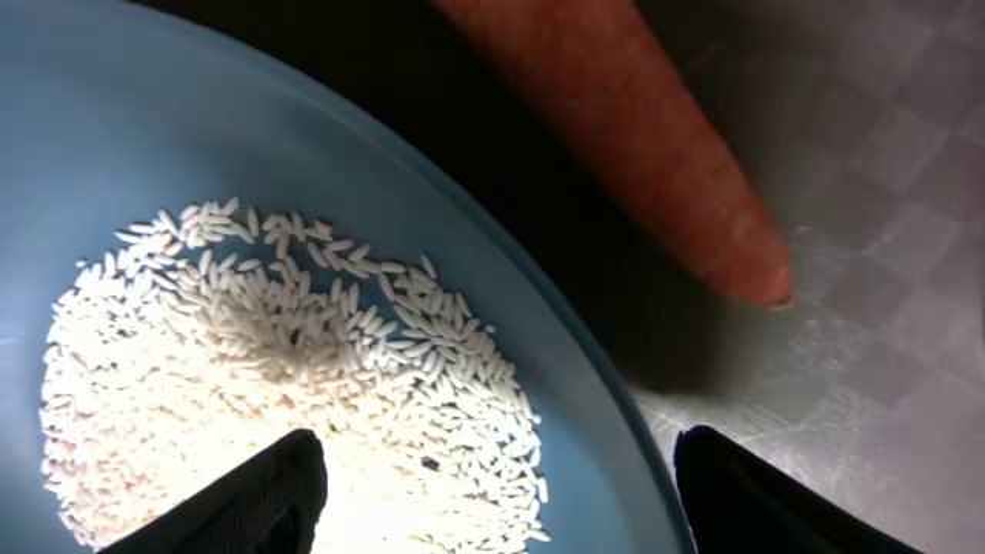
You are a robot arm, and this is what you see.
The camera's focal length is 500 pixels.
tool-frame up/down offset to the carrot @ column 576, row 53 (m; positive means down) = -0.07
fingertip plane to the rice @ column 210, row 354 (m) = 0.03
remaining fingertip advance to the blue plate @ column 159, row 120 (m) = 0.03
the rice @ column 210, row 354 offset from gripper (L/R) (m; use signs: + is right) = -0.07
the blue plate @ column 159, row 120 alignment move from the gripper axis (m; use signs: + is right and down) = -0.07, -0.06
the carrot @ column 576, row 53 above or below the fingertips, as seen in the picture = above
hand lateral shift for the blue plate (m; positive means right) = -0.07
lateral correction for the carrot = right
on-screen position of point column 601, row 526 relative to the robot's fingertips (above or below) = below
